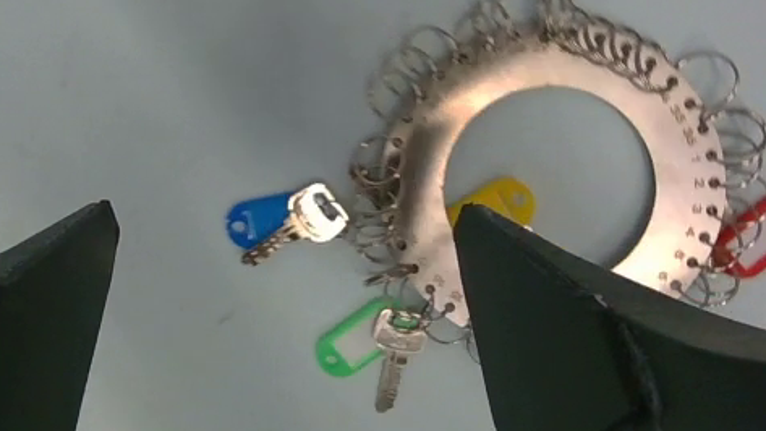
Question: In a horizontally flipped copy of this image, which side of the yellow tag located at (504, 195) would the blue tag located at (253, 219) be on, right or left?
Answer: right

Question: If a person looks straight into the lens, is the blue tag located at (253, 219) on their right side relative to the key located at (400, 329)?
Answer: yes

